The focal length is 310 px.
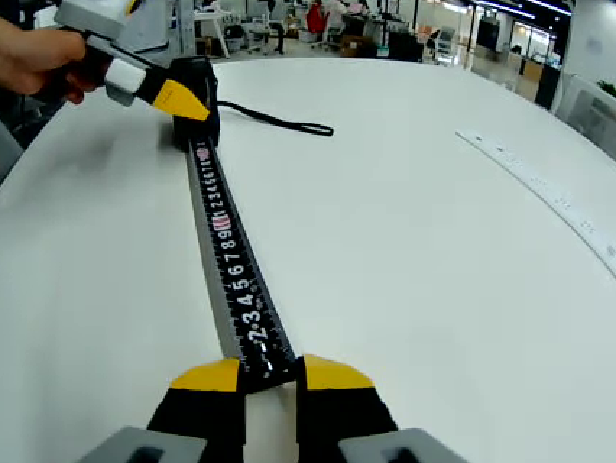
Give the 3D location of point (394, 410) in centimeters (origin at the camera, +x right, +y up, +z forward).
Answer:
(4.2, -8.4, 12.2)

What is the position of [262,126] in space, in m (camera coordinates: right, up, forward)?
(-0.050, 0.117, 0.325)

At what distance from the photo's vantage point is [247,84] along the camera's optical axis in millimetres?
448

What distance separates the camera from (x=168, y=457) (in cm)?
4.8

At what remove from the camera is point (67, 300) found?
141 millimetres

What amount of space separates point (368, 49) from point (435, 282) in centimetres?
477.0

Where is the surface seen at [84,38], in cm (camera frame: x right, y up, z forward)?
(-18.3, 16.2, 16.6)

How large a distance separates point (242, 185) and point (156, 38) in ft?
3.87

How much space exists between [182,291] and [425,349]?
0.451ft

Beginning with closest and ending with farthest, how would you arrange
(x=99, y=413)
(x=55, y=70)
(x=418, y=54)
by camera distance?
(x=99, y=413) → (x=55, y=70) → (x=418, y=54)

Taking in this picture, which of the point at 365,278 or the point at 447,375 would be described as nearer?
the point at 447,375

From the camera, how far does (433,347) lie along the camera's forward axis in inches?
5.81

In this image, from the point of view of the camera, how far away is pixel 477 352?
14.5cm

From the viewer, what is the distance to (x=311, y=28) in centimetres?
445.5

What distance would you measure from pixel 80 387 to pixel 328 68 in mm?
636

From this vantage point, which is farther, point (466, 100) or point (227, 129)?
point (466, 100)

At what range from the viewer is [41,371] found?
0.10m

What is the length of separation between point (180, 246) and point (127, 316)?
2.32 inches

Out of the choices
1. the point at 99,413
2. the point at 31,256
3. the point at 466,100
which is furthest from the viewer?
the point at 466,100

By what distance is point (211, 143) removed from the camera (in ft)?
0.84

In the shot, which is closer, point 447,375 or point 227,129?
point 447,375

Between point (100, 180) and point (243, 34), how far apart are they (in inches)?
190.09

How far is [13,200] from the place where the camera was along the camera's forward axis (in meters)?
0.20
